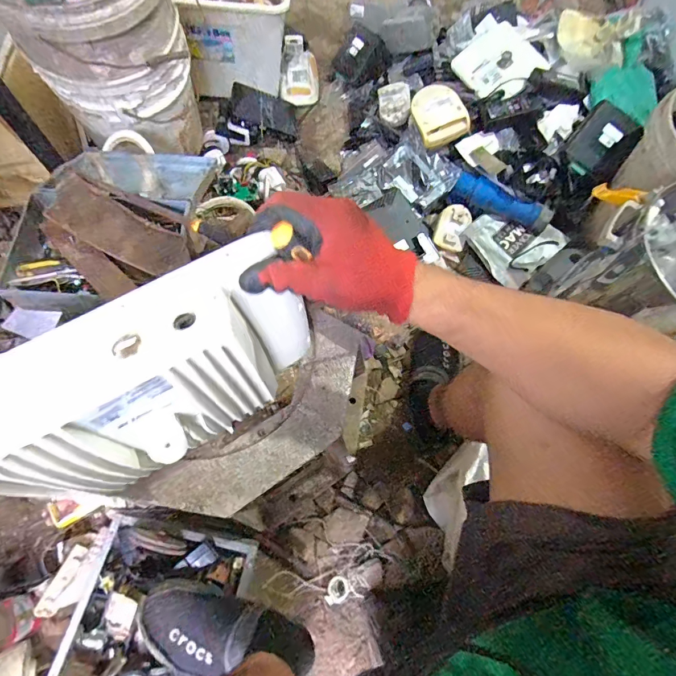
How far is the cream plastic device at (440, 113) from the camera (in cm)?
96.2
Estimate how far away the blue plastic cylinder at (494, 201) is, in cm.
96.0
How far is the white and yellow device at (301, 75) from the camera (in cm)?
114.4
